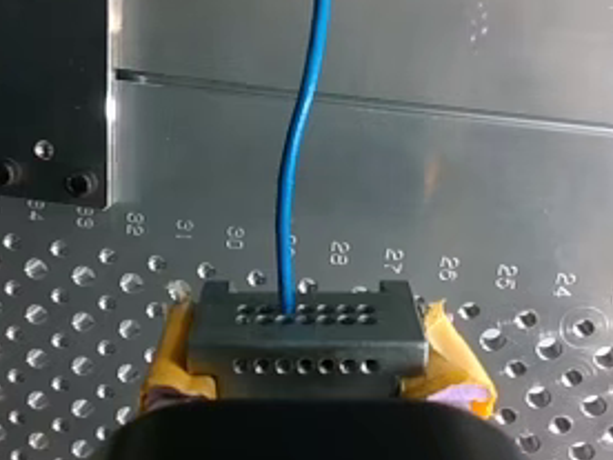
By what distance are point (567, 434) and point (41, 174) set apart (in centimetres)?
22.1

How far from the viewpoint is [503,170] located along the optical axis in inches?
9.10

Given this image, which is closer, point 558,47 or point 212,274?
point 558,47

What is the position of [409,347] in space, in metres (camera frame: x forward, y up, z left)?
(0.113, -0.020, -0.017)

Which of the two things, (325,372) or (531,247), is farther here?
(531,247)

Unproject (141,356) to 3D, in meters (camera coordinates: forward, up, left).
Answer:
(0.272, -0.052, 0.068)

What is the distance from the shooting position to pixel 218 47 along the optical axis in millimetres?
233

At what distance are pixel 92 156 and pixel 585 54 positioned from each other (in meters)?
0.17

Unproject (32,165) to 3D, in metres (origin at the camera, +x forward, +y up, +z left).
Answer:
(0.251, 0.024, 0.103)

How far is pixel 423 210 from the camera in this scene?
0.784 ft

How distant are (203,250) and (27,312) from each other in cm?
8.2

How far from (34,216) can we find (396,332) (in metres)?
0.19

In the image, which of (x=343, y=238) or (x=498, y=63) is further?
(x=343, y=238)

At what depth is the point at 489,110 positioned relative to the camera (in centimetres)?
22.6

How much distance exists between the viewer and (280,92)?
0.23 metres

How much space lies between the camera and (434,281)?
24.6 centimetres

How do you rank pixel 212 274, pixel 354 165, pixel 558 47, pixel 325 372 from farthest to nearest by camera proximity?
pixel 212 274, pixel 354 165, pixel 558 47, pixel 325 372

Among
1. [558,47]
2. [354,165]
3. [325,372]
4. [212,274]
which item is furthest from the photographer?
[212,274]

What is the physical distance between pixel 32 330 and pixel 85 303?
28 mm

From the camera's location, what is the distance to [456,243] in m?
0.24

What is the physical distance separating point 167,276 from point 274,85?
85mm

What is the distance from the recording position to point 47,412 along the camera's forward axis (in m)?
0.29

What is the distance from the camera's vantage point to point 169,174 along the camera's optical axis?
24.9cm
